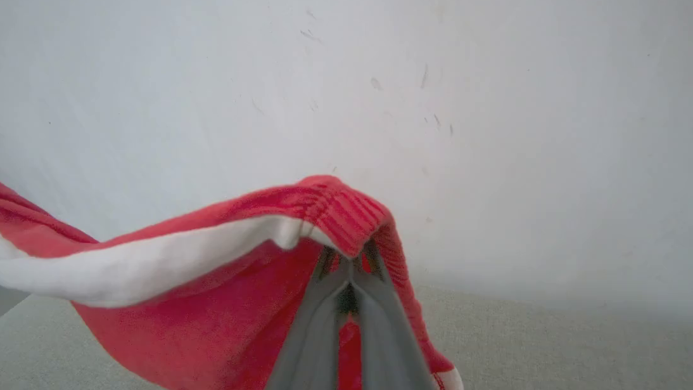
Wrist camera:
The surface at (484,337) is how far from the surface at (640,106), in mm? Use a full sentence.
From the surface at (640,106) to the surface at (484,337) it is 296 millimeters.
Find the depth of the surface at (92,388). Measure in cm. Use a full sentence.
The surface at (92,388) sits 34.2 centimeters from the camera.
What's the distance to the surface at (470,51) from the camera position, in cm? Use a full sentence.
In camera coordinates, the surface at (470,51) has a depth of 33.9 centimeters.
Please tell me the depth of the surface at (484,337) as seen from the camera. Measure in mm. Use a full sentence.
The distance between the lens and the surface at (484,337) is 354 millimeters.
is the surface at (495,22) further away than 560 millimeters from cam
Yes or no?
No.
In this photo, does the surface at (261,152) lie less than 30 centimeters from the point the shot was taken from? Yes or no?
No.
